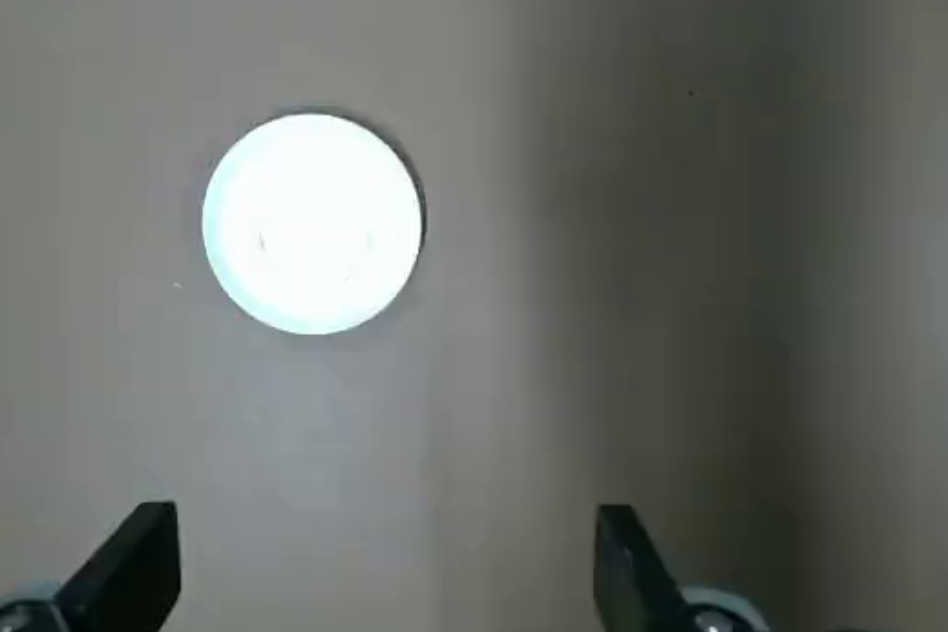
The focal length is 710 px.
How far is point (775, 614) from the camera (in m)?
0.643
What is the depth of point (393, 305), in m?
0.621
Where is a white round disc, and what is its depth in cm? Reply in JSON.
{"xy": [309, 207], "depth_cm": 60.9}
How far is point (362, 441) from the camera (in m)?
0.634
